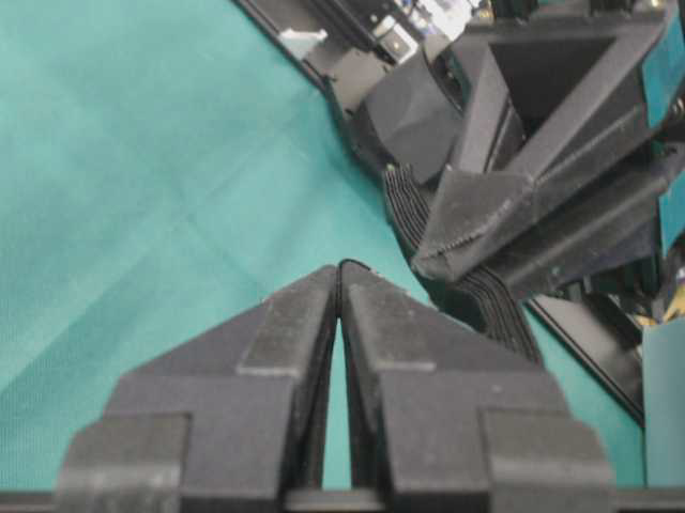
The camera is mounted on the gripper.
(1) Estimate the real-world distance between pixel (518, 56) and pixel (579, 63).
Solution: around 17mm
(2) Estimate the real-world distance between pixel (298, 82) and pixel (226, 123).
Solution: around 131mm
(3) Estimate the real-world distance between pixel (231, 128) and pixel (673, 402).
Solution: around 526mm
